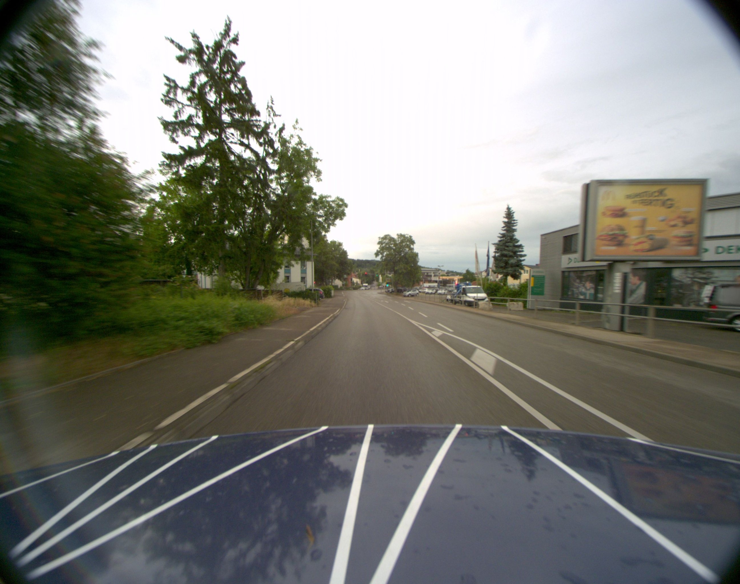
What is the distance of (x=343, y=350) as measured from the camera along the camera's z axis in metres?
7.43

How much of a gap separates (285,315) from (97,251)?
9.22 metres

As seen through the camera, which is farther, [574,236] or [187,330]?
[574,236]

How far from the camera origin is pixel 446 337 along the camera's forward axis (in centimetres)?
899

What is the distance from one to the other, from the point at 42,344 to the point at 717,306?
2167 cm

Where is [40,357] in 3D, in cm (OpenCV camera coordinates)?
(-592, 112, 465)

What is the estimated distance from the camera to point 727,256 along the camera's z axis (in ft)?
41.3

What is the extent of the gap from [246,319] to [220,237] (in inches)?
446

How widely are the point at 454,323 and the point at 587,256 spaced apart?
571cm

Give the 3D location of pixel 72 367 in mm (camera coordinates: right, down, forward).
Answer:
(-4849, 1184, 4218)

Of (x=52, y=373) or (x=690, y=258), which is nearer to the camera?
(x=52, y=373)

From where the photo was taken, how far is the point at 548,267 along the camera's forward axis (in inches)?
930

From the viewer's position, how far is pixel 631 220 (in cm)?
905

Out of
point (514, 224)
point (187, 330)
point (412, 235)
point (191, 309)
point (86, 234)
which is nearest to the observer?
point (86, 234)

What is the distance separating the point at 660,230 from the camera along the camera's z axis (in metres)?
9.05

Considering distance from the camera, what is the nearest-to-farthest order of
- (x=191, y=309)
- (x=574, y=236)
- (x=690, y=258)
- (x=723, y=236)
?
(x=191, y=309)
(x=690, y=258)
(x=723, y=236)
(x=574, y=236)

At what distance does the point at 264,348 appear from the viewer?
719 centimetres

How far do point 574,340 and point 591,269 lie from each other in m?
15.0

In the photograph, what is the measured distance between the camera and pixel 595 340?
7470 millimetres

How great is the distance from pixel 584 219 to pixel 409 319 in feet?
28.0

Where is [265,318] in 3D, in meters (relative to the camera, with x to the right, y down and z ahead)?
(-4.52, 1.03, 11.07)

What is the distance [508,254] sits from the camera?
31594 mm

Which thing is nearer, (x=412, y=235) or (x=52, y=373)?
(x=52, y=373)
